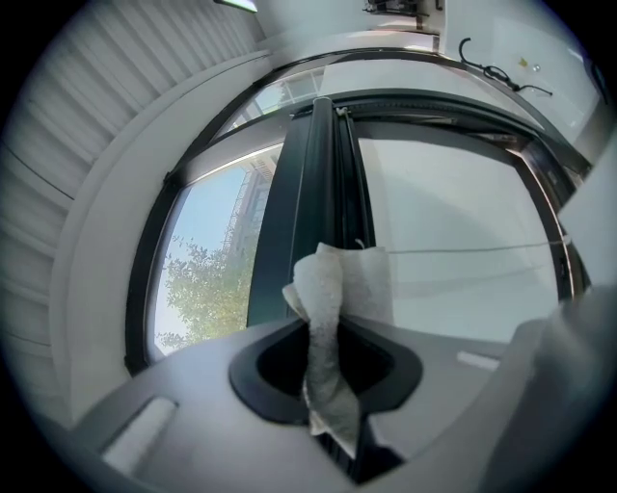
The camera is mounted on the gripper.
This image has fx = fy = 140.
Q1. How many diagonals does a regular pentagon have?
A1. A regular pentagon has five diagonals.

Q2. Between the point at (412, 228) and the point at (321, 365), which is further from where the shot was taken? Tell me briefly.
A2. Looks like the point at (412, 228).

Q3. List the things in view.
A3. window, dark frame, whitish cloth or tissue, gripper, tree, building, cable

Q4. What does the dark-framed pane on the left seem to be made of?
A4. It seems to be made of clear glass.

Q5. How far away from the viewer does the point at (427, 191) sit in centimetres? Tell me briefly.
A5. The camera is 24.1 cm from the point at (427, 191).

Q6. From the camera's viewpoint, is the point at (344, 161) closer in than the point at (310, 194)?
A6. no

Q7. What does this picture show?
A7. A fisheye view shows a gripper with a crumpled whitish cloth or tissue in front of a dark-framed window, with a tree and a building outside.

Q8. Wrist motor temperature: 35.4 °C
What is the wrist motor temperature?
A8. 35.4 °C

Q9. Which is farther away in this picture, the point at (319, 324) or the frame bar at (311, 183)? Tell me briefly.
A9. That's the frame bar at (311, 183).

